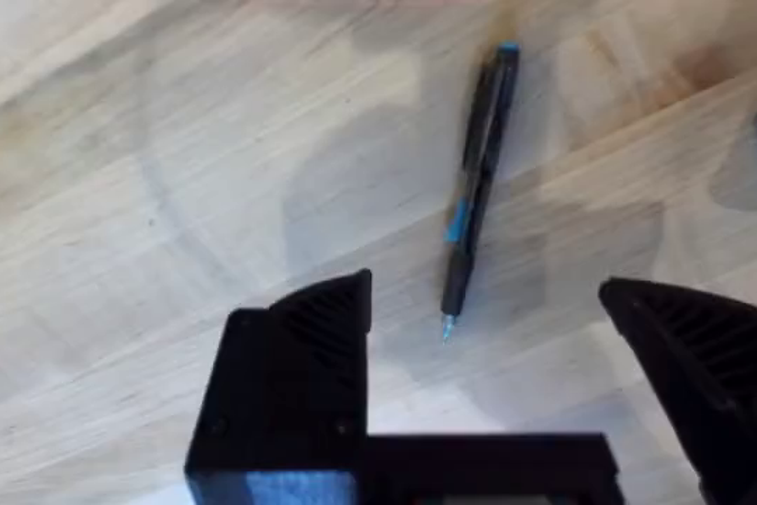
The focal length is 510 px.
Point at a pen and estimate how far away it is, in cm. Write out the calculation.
Pixel: (495, 86)
Endpoints: (443, 316), (505, 43)
Size in pixels = sqrt((505 - 443)^2 + (316 - 43)^2) = 280 px
Physical size: about 13.0 cm
Depth = focal length * physical size / size in pixels = 510 * 13.0 / 280 = 23.7 cm
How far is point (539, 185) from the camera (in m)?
0.243
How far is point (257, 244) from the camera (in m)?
0.259
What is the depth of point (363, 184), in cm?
24.6
